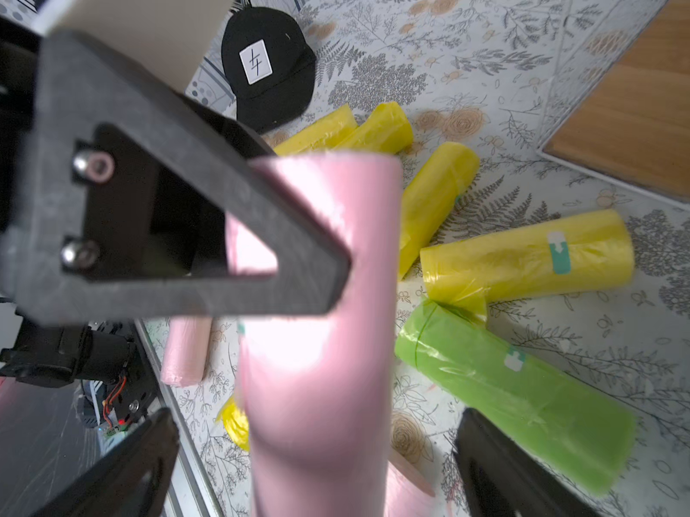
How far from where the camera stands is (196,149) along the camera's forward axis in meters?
0.06

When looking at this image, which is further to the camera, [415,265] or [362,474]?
[415,265]

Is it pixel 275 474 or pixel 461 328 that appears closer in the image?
pixel 275 474

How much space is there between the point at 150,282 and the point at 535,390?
0.728ft

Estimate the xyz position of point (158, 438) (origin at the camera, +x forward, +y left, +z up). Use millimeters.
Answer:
(80, 55, -49)

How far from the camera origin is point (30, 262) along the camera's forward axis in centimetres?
6.1

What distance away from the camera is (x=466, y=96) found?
36.0cm

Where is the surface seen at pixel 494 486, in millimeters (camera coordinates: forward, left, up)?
(81, -39, -56)

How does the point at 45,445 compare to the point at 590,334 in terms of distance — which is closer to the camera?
the point at 590,334

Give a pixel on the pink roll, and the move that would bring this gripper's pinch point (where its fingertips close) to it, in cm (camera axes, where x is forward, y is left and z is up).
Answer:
[318, 359], offset (-2.0, -0.2, 2.6)

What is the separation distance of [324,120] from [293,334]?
35.5 cm

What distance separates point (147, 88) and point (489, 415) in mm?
243

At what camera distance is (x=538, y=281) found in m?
0.22

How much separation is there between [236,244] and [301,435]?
52 mm

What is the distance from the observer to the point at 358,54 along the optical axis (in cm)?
47.9

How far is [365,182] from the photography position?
0.228ft

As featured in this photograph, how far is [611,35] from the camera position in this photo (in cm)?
31.8

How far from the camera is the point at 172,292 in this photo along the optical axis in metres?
0.07
